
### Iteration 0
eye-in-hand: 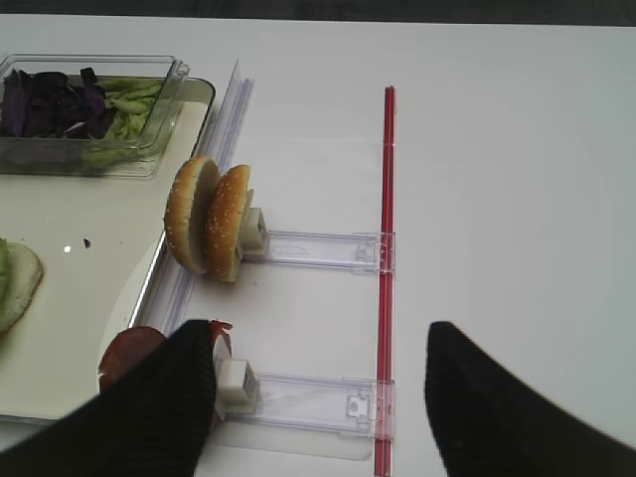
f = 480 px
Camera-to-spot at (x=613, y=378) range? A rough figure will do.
Roughly 34 cm.
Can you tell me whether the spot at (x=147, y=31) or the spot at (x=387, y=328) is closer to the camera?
The spot at (x=387, y=328).
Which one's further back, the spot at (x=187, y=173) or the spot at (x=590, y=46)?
The spot at (x=590, y=46).

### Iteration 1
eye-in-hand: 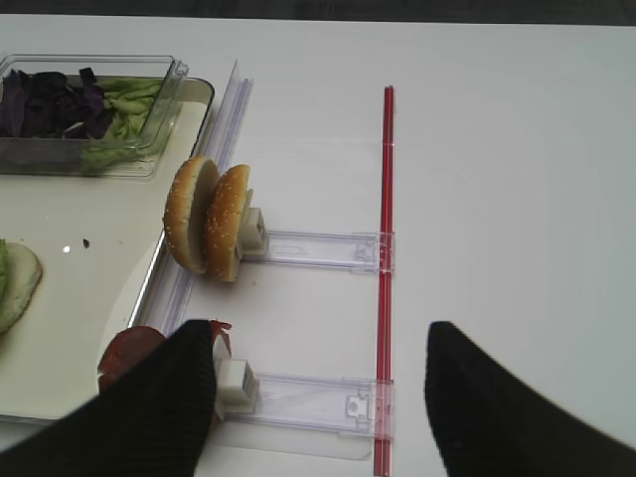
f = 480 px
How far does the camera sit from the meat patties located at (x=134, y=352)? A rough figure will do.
Roughly 31 cm.
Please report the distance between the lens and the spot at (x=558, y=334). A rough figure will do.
Roughly 36 cm.
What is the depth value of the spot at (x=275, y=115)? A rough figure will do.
Roughly 53 cm.
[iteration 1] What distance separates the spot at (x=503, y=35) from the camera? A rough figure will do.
Roughly 61 cm.
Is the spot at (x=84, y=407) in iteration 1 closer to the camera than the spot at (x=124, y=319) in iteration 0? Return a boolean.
True
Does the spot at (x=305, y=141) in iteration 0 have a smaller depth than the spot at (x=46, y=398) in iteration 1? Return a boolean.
False
